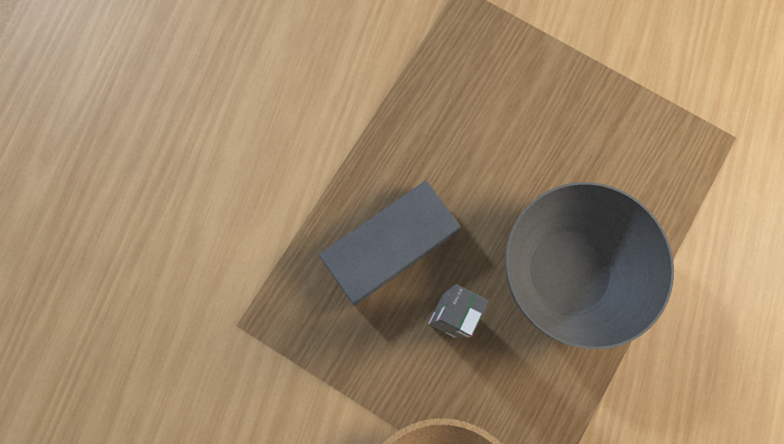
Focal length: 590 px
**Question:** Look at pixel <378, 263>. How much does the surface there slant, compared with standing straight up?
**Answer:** 90°

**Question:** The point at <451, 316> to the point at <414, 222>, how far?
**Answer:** 3 in

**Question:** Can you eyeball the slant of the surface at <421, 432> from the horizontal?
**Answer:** 52°

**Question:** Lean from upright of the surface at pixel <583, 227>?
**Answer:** 49°

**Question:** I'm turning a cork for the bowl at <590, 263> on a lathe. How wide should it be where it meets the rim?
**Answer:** 4 in

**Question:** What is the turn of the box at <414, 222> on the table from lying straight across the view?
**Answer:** 36°

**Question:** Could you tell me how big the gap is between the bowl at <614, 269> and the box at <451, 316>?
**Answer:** 1 in

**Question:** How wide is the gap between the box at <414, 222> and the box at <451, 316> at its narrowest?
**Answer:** 1 in

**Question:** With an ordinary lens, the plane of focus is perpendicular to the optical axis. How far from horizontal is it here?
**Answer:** 11°

